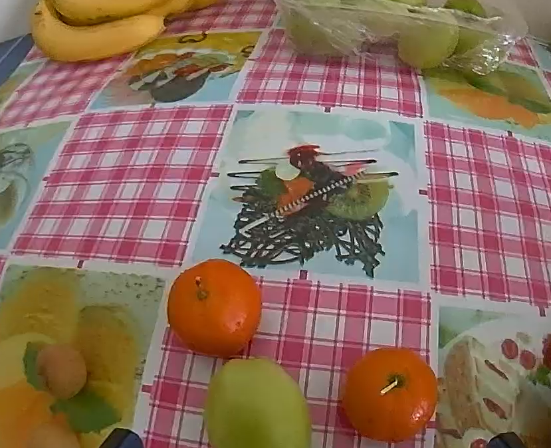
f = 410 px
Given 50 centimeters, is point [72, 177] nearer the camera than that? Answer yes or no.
Yes.
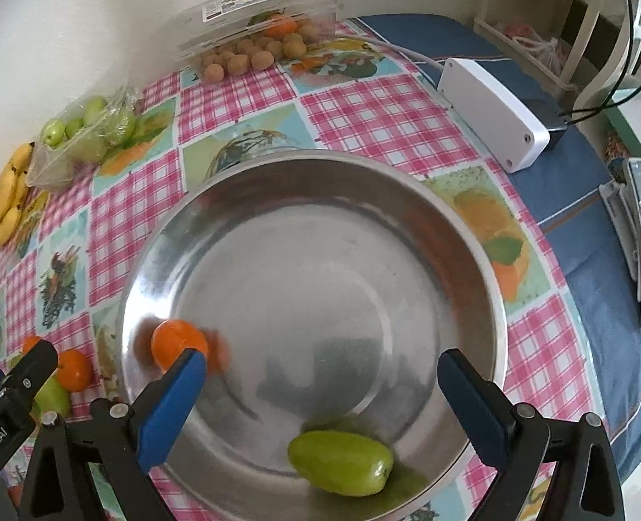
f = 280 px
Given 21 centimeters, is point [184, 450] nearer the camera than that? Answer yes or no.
Yes.
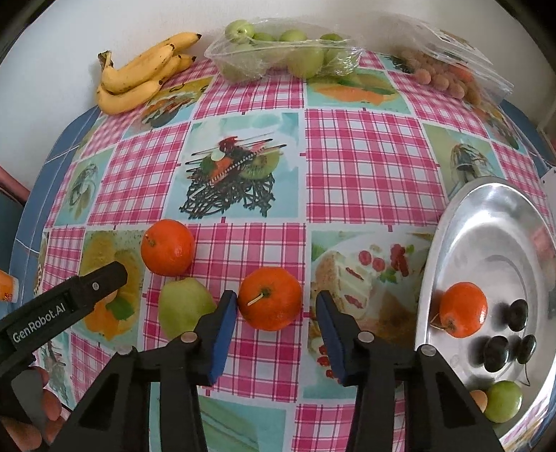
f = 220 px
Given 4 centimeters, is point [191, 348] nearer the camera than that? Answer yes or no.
No.
